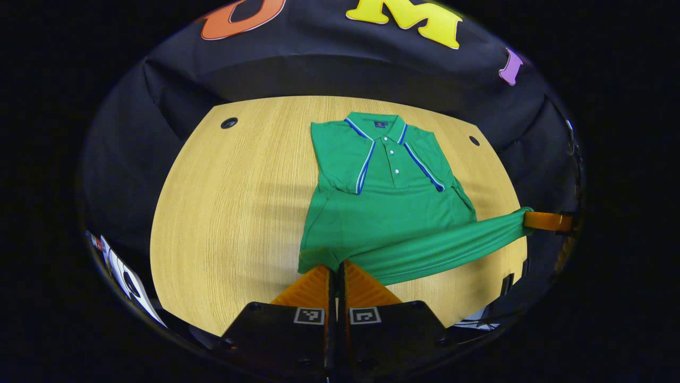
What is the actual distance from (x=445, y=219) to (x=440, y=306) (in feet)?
0.65

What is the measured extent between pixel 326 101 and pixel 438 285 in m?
0.61

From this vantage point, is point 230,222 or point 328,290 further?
point 230,222

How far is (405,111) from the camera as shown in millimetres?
466

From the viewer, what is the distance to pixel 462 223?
283 mm

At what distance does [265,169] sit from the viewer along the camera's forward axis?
31.4cm

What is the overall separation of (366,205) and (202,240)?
315 millimetres

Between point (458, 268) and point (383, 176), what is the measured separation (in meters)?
0.27

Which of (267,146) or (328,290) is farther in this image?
(267,146)

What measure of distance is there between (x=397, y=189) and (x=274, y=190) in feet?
0.76

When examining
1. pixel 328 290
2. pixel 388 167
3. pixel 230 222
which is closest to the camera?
pixel 328 290

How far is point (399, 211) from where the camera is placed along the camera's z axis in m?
0.29

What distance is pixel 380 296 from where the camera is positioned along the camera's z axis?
0.286 feet

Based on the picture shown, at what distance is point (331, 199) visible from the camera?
0.29 metres

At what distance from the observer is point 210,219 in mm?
248

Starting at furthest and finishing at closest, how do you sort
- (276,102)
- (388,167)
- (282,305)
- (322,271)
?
(276,102) > (388,167) > (322,271) > (282,305)

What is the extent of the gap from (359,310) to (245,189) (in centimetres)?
30.1

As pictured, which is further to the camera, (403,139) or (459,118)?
(459,118)

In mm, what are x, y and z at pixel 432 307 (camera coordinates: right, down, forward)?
(172, 232, 210)

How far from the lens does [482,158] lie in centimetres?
40.9

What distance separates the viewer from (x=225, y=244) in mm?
232

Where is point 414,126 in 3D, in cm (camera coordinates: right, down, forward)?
(21.9, -23.0, 42.3)

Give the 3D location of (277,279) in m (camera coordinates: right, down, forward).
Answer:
(-0.094, 0.146, 0.220)
